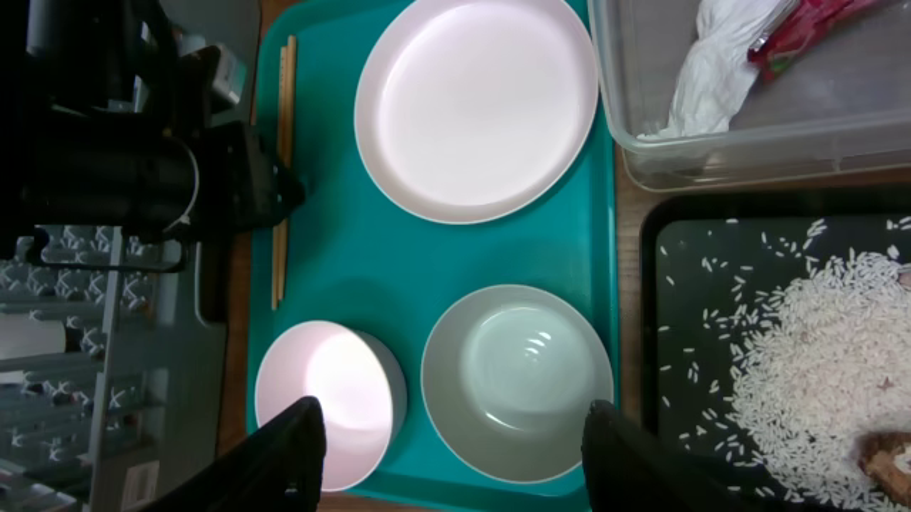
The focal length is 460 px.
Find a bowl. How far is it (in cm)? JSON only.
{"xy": [517, 374], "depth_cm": 32.1}
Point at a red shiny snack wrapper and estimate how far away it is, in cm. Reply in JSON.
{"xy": [804, 26], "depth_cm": 25.2}
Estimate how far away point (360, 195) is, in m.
0.388
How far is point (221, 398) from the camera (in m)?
0.431
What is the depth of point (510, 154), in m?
0.338
